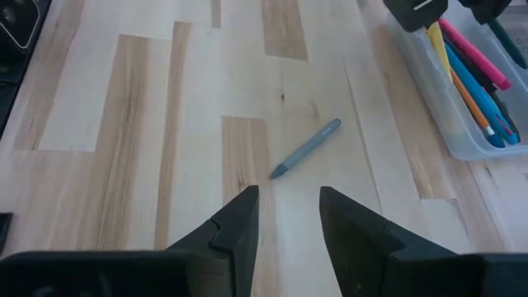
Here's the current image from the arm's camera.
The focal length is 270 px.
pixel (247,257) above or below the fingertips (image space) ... below
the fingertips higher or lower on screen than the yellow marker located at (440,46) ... lower
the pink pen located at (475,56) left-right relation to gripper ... right
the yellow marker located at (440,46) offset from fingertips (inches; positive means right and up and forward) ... [7.3, 2.4, 8.8]
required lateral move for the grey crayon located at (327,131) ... right
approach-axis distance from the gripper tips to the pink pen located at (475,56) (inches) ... 9.4
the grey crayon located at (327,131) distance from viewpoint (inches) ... 9.5
